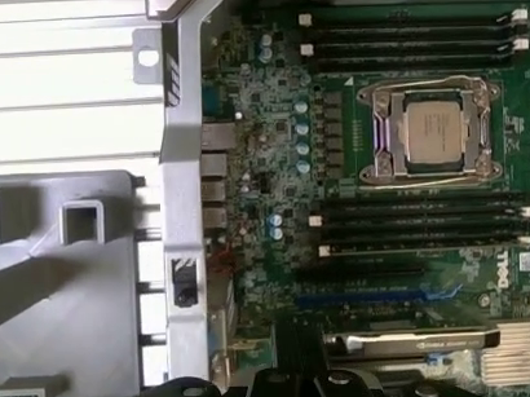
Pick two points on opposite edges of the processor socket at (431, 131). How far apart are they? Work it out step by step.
Physical size ≈ 8.1 cm
Opposite edges: (374, 134), (489, 130)
Size in the image = √((489 - 374)² + (134 - 130)²) = 115 px
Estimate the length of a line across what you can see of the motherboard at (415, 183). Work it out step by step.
Physical size ≈ 25.7 cm
Opposite edges: (413, 7), (418, 370)
Size in the image = √((418 - 413)² + (370 - 7)²) = 363 px
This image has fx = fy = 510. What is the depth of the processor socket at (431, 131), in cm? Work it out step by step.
Depth = focal length · physical size / size in the image = 510 · 8.1 / 115 = 35.9 cm
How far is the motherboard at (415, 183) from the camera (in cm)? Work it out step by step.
Depth = focal length · physical size / size in the image = 510 · 25.7 / 363 = 36.1 cm
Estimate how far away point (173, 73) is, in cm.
22.3
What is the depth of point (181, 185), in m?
0.21
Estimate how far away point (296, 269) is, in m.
0.36
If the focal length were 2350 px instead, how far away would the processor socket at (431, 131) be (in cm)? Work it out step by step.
Depth = focal length · physical size / size in the image = 2350 · 8.1 / 115 = 165.5 cm
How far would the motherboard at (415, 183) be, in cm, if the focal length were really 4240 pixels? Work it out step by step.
Depth = focal length · physical size / size in the image = 4240 · 25.7 / 363 = 300.2 cm
